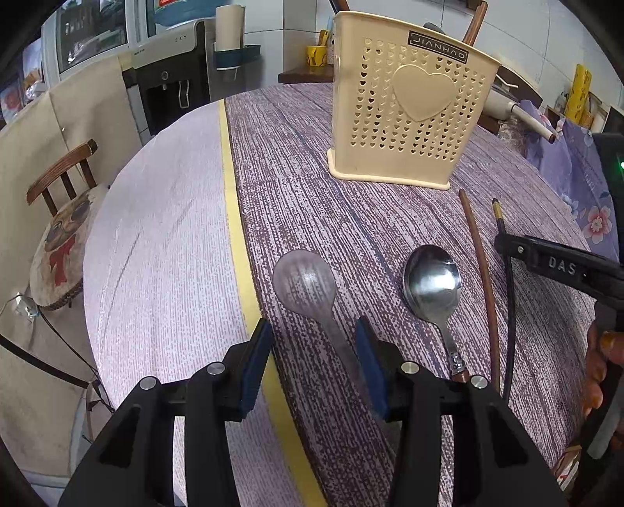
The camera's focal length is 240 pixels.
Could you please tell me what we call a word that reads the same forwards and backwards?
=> A palindrome
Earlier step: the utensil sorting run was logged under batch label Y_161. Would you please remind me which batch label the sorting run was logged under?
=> The sorting run was logged under batch label Y_161.
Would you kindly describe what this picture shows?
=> Black gripper jaws reach over a cloth-covered round table holding spoons, thin sticks and a basket, with a chair to the left and a hand holding a black device on the right.
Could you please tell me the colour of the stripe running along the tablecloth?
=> Yellow
From where this photo was taken, how far away is the translucent plastic spoon at <306, 286>? (Unit: cm) Number only.
=> 14.4
What distance is the spot at pixel <291, 442> from the camera at? (Unit: cm) Number only.
=> 9.1
Which is more close to camera, the metal spoon at <433, 282> or the cream perforated utensil holder at <410, 113>?
=> metal spoon
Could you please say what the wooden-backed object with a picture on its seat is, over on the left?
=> It is a chair.
I'd like the distance from the camera to the brown chopstick at <483, 272>. (Unit: cm) Number only.
=> 15.3
